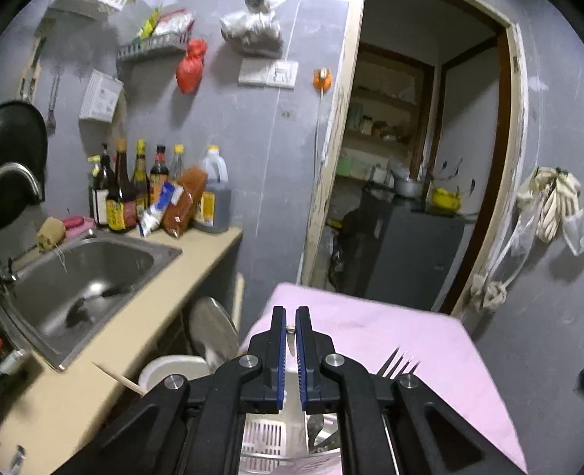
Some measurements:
the spot at pixel 152,328 depth from viewpoint - 31.0 centimetres.
the spot at pixel 134,230 distance to camera - 60.9 centimetres.
depth gap the spot at pixel 176,300 vs the spot at pixel 204,446 - 34.9 centimetres.
distance from camera to the spot at pixel 290,280 - 82.1 centimetres.
closer one (the spot at pixel 383,94, the spot at pixel 165,240) - The spot at pixel 165,240.
3D dist the spot at pixel 290,280 to the spot at pixel 204,446 - 79.2 centimetres.
distance from the spot at pixel 152,328 to the spot at pixel 383,94 - 215.9 centimetres.
